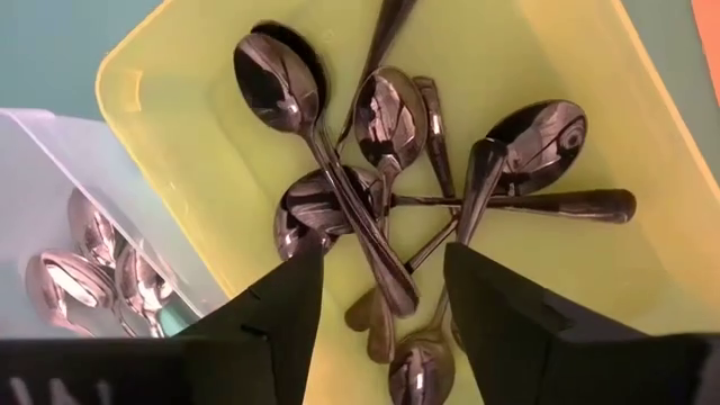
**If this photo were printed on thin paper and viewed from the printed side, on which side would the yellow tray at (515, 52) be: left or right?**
right

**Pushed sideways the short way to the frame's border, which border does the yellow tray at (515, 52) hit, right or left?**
right

